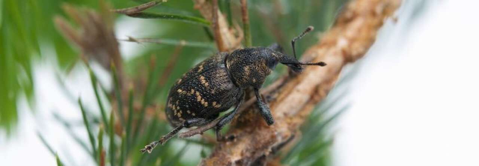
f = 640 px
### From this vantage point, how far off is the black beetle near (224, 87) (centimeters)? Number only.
6.8

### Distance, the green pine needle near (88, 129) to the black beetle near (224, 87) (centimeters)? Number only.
1.5

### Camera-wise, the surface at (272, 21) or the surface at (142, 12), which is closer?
surface at (142, 12)

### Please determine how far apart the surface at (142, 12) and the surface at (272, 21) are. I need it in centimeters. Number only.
2.9

